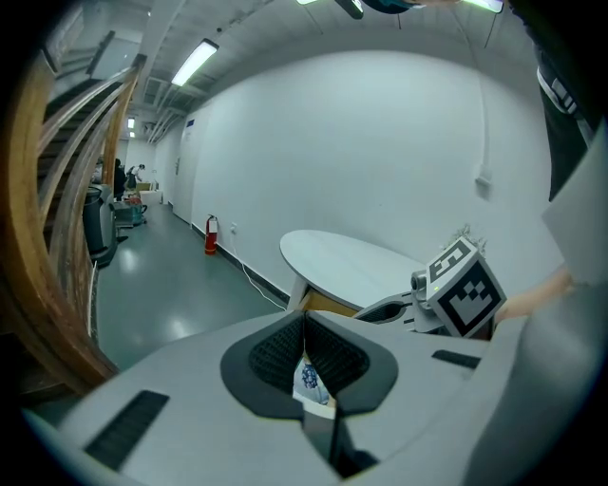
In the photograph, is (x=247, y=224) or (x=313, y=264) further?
(x=247, y=224)

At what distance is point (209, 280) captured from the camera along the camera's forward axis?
1.23 meters

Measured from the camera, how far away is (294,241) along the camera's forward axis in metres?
0.47

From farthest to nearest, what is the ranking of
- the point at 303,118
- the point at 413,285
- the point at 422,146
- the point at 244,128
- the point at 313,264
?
the point at 244,128, the point at 303,118, the point at 422,146, the point at 313,264, the point at 413,285

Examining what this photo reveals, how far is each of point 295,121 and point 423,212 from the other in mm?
1075

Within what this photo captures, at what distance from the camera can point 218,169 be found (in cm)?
148.5

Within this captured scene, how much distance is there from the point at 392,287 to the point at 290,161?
103.2 centimetres

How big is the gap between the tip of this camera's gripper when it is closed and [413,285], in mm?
147

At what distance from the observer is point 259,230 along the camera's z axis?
1.26 metres

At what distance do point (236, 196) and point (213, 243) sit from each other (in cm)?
64.9

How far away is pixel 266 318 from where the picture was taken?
8.9cm

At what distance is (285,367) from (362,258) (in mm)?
471

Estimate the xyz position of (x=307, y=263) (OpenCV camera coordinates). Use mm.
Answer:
(14, 60, 348)

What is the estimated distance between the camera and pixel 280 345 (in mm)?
74

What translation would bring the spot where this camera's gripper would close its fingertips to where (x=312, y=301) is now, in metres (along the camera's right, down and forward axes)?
(0.028, 0.160, 0.357)

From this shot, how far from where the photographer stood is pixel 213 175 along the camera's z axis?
155.8 centimetres

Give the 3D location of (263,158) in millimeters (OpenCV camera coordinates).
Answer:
(-326, -702, 1127)

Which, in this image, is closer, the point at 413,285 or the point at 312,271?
the point at 413,285

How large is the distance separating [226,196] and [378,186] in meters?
1.47

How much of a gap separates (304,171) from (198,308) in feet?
4.31

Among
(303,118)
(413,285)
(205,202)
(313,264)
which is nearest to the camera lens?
(413,285)

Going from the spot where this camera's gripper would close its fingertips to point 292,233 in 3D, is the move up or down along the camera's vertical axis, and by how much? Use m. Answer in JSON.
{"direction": "up", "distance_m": 0.077}

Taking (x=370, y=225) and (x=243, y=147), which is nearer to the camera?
(x=370, y=225)

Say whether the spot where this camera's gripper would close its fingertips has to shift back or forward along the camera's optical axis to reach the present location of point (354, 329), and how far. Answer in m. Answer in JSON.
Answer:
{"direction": "back", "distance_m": 0.037}

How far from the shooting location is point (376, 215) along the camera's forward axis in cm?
77.4

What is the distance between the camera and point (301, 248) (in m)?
0.43

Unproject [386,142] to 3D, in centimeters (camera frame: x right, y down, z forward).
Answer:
(49.3, -56.2, 67.5)
